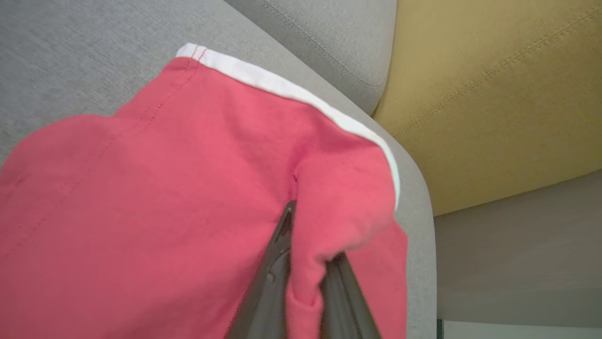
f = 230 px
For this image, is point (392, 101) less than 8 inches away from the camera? No.
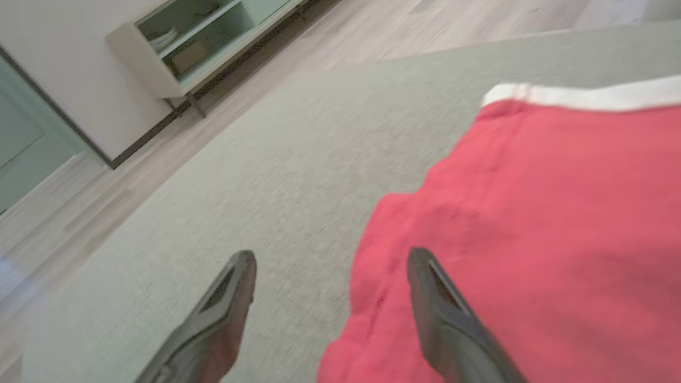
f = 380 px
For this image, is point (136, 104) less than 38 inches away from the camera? No.
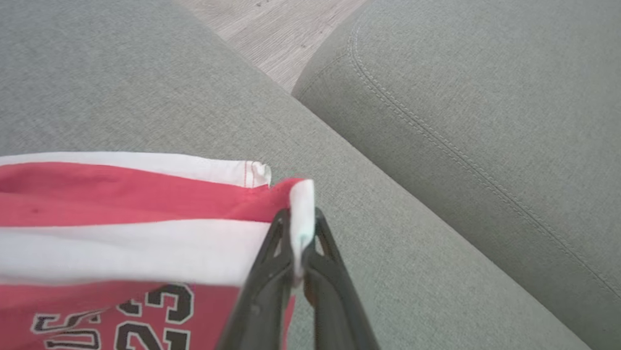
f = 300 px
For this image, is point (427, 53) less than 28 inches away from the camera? Yes.
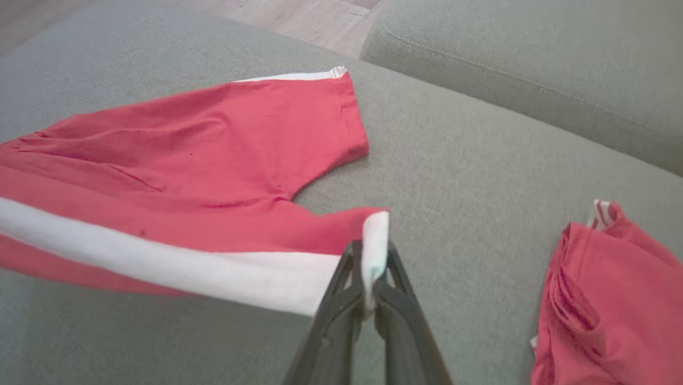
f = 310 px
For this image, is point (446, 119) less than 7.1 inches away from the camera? No.
